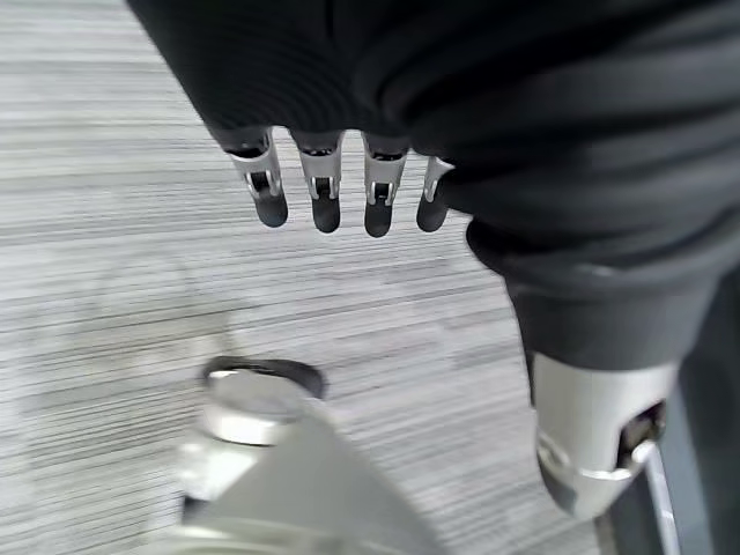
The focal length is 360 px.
Prompt: Tell me which of pixel (x=37, y=331) and pixel (x=646, y=301) sits nearer to the lens. Return JSON.
Response: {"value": "pixel (x=646, y=301)"}

Prompt: Tell me which of pixel (x=343, y=58) and pixel (x=148, y=280) sits nearer to the lens. Return JSON.
Response: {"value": "pixel (x=343, y=58)"}

Prompt: Tell me which of pixel (x=306, y=385) and pixel (x=309, y=152) sits nearer to the lens. Return JSON.
Response: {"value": "pixel (x=309, y=152)"}

Prompt: Depth reading at pixel (x=273, y=285), in centimetres? Return JSON.
Response: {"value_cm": 59.1}

